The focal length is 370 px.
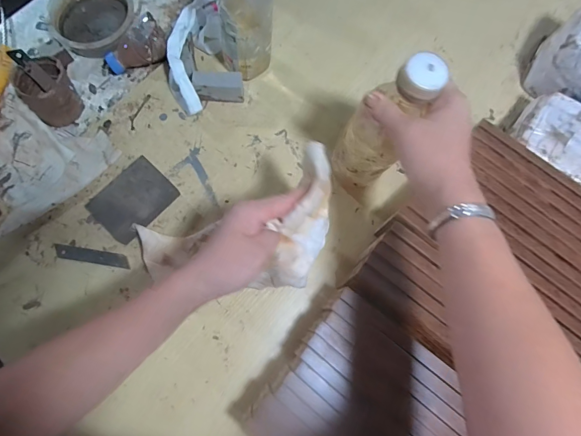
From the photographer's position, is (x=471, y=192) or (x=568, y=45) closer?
(x=471, y=192)

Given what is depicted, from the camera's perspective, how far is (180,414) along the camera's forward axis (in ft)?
1.403

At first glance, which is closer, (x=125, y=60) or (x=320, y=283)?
(x=320, y=283)

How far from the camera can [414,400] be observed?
395mm

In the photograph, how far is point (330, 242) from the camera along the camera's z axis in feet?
1.618

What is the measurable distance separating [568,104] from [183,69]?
50.4cm

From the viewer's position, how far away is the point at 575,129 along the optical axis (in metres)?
0.497

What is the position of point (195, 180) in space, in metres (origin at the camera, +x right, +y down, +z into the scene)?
(-0.134, -0.052, 0.496)

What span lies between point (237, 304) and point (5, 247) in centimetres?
31.9

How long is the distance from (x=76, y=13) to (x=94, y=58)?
7.7cm

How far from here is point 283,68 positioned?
55.3 centimetres

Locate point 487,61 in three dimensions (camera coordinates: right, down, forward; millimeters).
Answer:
(297, -239, 591)

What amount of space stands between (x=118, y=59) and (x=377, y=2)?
1.352ft

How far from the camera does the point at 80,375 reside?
0.968 ft

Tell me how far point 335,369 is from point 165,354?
20.8 centimetres

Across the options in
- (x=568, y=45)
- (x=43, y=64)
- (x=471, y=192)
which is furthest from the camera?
(x=568, y=45)

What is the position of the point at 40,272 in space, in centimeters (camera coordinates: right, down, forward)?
(-33.0, 7.3, 45.4)

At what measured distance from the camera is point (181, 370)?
43.9 centimetres

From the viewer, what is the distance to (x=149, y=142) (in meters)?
0.507

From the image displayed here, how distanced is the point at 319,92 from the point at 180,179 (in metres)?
0.239

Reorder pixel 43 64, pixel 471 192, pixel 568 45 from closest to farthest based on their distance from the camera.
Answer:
pixel 471 192 → pixel 43 64 → pixel 568 45

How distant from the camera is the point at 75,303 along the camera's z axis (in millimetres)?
445
